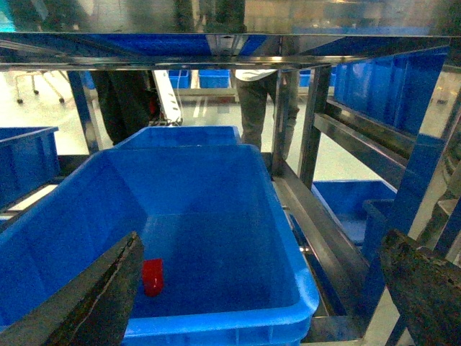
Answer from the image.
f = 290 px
What is the separation between the fingertips and the blue box?
A) 31.8 centimeters
B) 14.6 centimeters
=> B) 14.6 centimeters
Moving forward 11 centimeters along where it's aimed, does the hand stay short of the red block?
A) No
B) Yes
=> B) Yes
Right or left: which way to slide the gripper toward the red block?
A) left
B) right
=> A) left
For the tool to point directly at the red block, does it move up or down in the camera picture?
A) down
B) up
=> A) down
